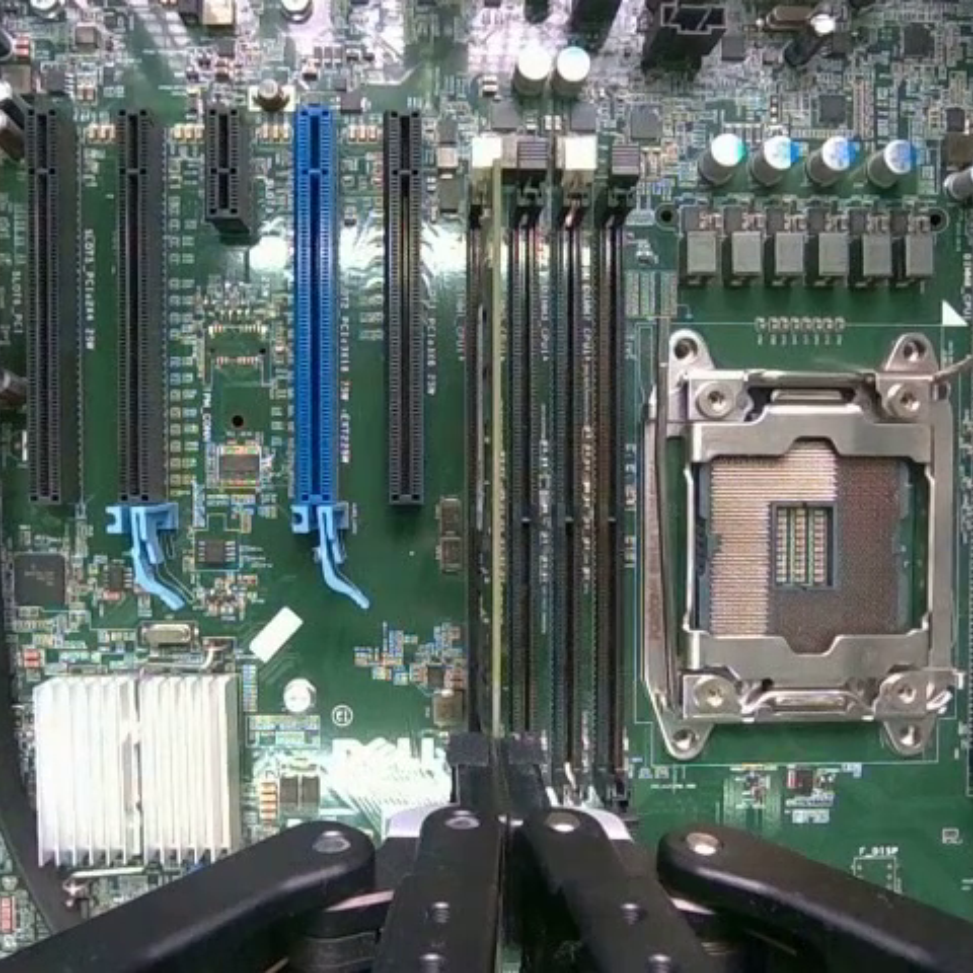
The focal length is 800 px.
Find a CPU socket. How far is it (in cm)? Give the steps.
Location: (799, 572)
Edges: (799, 373), (799, 720)
Span in the image = 720 - 373 = 347 px
Physical span ≈ 8.3 cm
Distance from the camera = focal length × physical span / span in the image = 800 × 8.3 / 347 = 19.1 cm
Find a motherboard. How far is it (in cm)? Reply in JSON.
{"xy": [471, 355], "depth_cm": 19.2}
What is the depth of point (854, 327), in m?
0.195
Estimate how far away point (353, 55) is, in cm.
19.0
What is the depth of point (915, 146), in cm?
19.4
